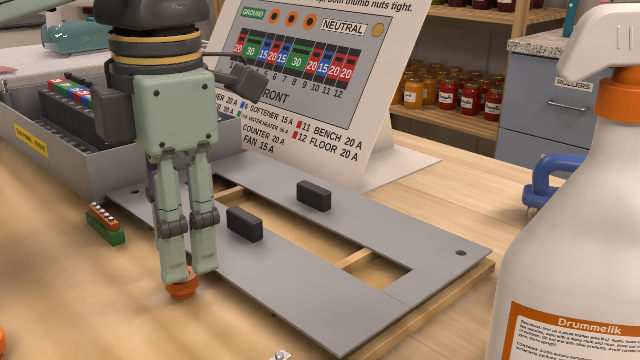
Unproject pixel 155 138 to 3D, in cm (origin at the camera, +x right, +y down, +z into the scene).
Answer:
(-11.1, -2.8, 37.1)

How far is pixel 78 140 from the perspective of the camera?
78.4 centimetres

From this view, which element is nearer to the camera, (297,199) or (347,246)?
(347,246)

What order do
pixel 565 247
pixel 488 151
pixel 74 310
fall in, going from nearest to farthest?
1. pixel 565 247
2. pixel 74 310
3. pixel 488 151

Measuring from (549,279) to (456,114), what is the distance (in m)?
2.023

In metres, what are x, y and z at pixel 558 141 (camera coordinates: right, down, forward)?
(0.741, -0.120, 1.705)

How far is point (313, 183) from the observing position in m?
0.658

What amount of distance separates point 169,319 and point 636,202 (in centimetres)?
34.4

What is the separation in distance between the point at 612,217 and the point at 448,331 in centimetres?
18.6

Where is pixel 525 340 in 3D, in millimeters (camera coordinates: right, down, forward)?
(132, 103, 354)

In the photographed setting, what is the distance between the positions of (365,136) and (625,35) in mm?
421

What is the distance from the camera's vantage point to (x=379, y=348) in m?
0.417

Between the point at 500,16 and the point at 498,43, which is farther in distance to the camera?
the point at 498,43

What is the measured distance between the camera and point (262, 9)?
0.884 m

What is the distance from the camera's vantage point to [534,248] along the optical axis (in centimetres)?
33.9

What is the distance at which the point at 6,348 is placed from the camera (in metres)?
0.410

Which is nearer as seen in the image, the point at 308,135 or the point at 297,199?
the point at 297,199

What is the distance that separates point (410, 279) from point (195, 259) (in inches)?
7.17

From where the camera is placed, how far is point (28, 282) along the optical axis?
0.489 meters

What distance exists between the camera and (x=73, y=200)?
64.3cm

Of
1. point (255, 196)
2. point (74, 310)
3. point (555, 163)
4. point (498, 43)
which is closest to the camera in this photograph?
point (74, 310)

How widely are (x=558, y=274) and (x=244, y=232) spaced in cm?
29.3

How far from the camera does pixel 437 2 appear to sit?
2.227 metres
